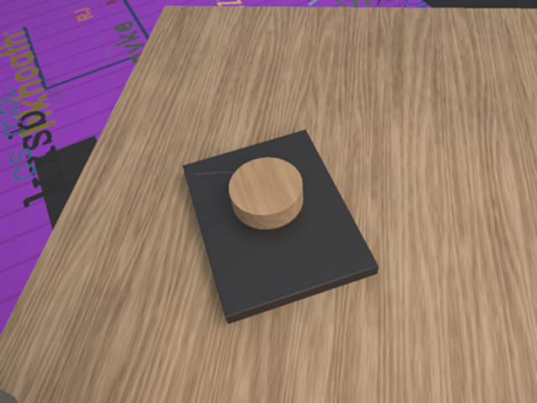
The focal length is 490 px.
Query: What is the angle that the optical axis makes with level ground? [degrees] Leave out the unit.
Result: 53
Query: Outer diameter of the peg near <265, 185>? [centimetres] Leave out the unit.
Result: 3.8
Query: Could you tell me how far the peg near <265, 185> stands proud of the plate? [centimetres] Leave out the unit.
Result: 1.3
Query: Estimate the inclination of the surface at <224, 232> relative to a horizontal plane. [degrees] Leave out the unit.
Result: 0
